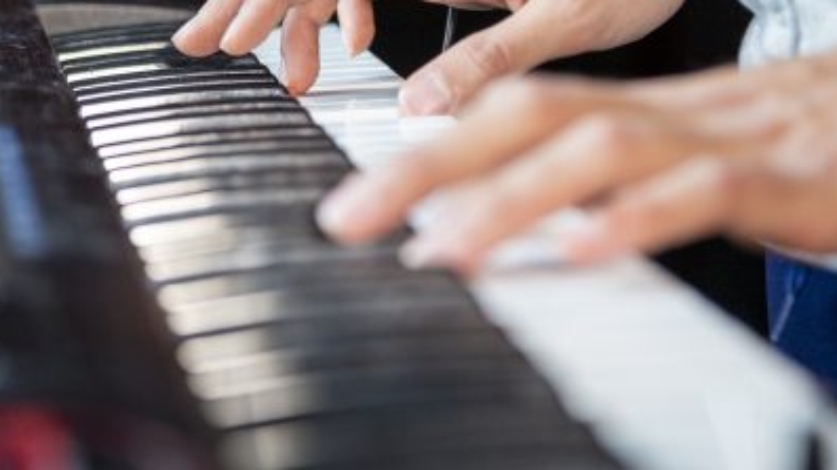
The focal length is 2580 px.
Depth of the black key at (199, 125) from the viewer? Around 94.5 cm.
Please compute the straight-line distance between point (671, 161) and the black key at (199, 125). Around 24.7 cm.
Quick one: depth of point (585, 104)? Around 76.3 cm.
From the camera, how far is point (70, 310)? Around 71.8 cm.
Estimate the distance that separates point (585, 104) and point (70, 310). Around 16.4 cm.
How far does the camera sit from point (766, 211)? Around 74.7 cm.
